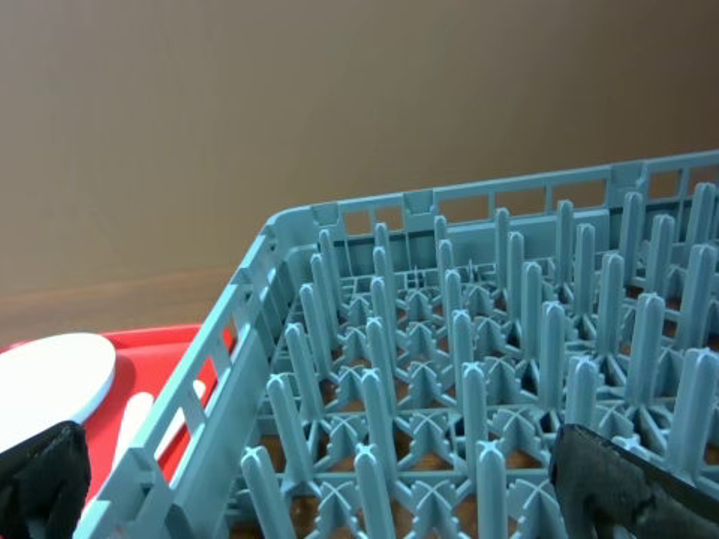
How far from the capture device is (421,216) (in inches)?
19.21

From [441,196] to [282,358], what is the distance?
0.716ft

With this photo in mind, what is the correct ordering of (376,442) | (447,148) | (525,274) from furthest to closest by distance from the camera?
(447,148) → (525,274) → (376,442)

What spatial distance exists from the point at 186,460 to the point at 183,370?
0.05m

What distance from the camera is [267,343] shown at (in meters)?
0.40

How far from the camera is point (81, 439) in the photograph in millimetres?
89

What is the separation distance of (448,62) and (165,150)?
13.67 inches

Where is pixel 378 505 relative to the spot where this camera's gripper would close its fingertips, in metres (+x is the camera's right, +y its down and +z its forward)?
(0.017, 0.079, 0.139)

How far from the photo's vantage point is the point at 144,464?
22.0cm

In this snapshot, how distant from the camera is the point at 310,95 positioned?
552 mm

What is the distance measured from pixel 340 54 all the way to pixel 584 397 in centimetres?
42.6

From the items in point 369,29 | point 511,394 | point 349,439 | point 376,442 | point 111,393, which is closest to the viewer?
point 376,442

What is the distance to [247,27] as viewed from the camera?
1.710 ft

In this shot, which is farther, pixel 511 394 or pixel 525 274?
pixel 525 274

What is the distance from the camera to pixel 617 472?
79mm

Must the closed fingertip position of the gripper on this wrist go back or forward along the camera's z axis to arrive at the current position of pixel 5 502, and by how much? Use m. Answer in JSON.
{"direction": "back", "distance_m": 0.028}

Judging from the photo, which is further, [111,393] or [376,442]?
[111,393]

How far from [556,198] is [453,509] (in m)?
0.33

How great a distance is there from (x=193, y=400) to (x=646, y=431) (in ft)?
0.90

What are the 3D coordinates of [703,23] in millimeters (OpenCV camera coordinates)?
(350, -252, 521)

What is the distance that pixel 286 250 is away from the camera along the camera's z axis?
48.2 cm

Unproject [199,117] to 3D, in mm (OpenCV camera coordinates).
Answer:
(-190, -181, 563)

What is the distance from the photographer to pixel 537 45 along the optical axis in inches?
20.86

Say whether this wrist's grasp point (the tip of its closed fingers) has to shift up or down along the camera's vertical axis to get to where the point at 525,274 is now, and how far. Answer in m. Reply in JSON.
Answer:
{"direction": "up", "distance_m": 0.031}

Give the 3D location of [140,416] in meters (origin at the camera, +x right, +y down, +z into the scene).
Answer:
(-0.178, 0.119, 0.379)

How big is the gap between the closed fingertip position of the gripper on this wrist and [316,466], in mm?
229

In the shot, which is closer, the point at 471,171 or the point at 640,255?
the point at 640,255
